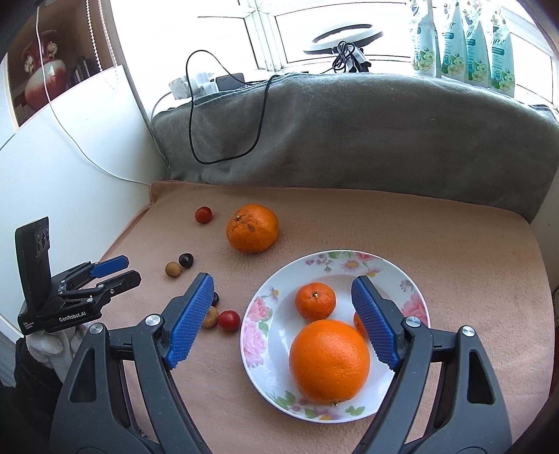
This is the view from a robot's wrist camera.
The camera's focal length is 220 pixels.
the large mandarin - width: 7.2 cm.
farther from camera (the floral plate vs the dark fruit): The dark fruit.
nearer item, the cherry tomato vs the grey blanket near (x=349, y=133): The grey blanket.
est. distance the cherry tomato near (x=203, y=214) to the floral plate near (x=384, y=269): 30.8 cm.
the grey blanket / the large mandarin near (x=252, y=228) distance: 17.8 cm.
